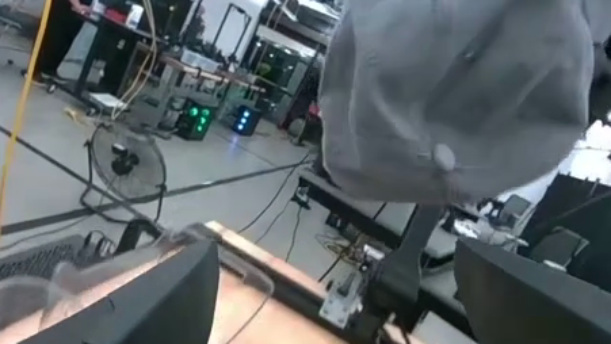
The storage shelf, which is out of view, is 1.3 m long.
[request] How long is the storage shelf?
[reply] 1.3 m
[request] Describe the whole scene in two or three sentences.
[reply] A grey cap fills much of the upper right, close to the camera, with dark gripper fingers at the bottom edges. Behind it is a tilted view of a cluttered workspace with a pale floor, dark lines on the floor, tables and loose cables. A round fan stands on the left, and two dark boxes with green and blue lights sit farther back.
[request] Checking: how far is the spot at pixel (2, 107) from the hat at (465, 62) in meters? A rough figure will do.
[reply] 4.2m
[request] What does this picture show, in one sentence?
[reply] It shows a grey cap close to a gripper camera, with a busy workshop or lab in the background.
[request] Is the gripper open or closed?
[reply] It is open.
